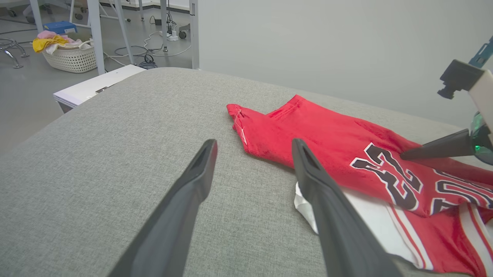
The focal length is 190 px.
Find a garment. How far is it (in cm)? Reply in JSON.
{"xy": [356, 147], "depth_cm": 24.2}
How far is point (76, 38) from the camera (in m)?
1.078
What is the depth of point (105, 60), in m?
1.218
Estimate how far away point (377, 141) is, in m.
0.258
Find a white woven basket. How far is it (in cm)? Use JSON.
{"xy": [74, 60], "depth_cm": 98.9}
